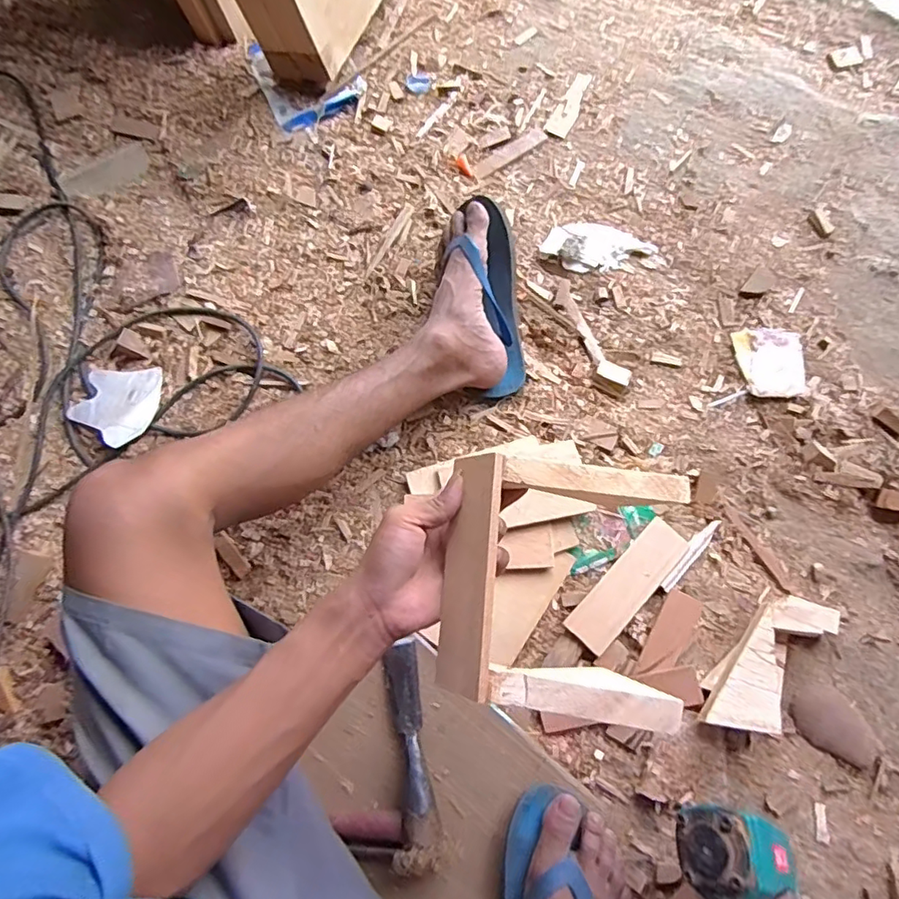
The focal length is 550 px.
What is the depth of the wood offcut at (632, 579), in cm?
59.7
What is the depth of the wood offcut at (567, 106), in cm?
81.8
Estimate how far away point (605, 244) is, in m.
0.736
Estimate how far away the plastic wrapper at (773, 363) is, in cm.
67.9
